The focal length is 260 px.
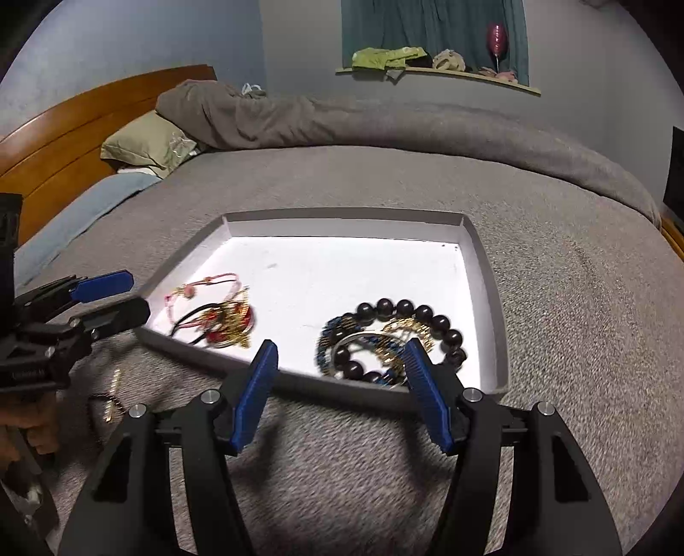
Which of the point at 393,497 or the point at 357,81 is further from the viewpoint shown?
the point at 357,81

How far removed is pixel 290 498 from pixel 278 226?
0.270 metres

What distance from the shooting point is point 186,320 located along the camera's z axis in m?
0.209

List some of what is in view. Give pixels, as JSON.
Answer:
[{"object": "rough grey woven blanket", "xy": [577, 308]}]

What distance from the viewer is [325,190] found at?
42.4cm

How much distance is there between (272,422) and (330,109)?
2.765ft

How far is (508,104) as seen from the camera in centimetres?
135.3

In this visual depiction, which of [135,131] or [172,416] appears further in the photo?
[135,131]

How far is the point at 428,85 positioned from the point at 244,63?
1458 millimetres

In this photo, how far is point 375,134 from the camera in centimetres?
60.7

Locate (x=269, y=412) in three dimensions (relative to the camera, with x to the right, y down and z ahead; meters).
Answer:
(-0.041, 0.079, 0.140)

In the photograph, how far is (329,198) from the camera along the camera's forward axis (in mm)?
395

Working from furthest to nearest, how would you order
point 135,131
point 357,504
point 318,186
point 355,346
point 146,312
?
point 135,131 → point 318,186 → point 355,346 → point 146,312 → point 357,504

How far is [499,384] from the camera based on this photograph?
110 mm

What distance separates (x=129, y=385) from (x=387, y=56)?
2216 mm

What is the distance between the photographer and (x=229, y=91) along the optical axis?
2.675 feet

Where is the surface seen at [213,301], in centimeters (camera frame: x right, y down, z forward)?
(-11.8, 2.0, 22.7)

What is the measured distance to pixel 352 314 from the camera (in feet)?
0.603
